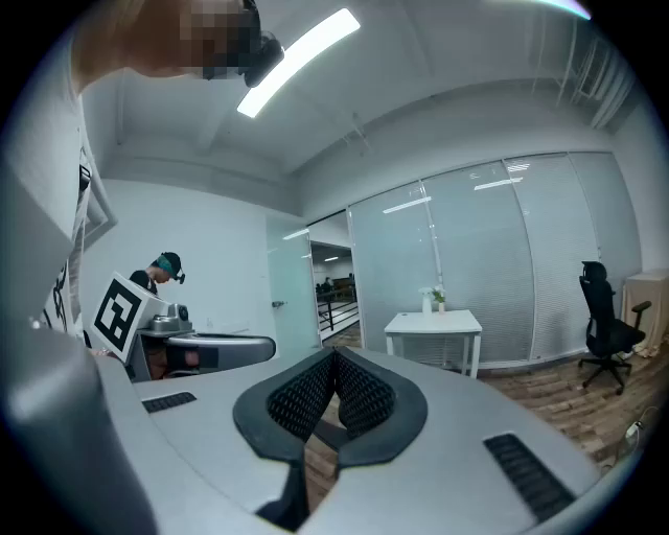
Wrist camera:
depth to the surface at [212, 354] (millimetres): 103
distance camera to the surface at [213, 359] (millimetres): 102
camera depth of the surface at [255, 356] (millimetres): 122
